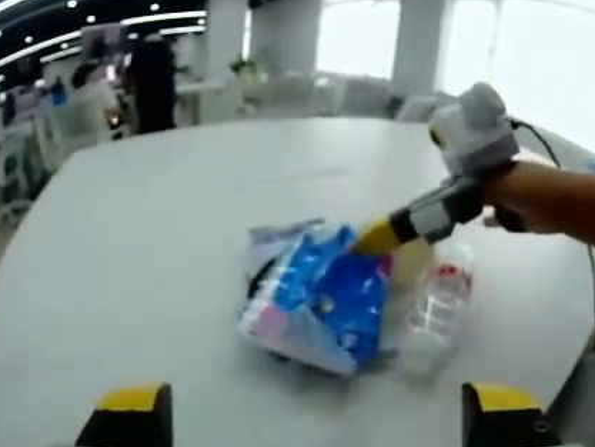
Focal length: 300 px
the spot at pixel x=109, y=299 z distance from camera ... 29cm
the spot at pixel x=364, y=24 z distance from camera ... 329cm
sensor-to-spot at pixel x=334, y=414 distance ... 20cm
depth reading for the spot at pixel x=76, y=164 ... 73cm
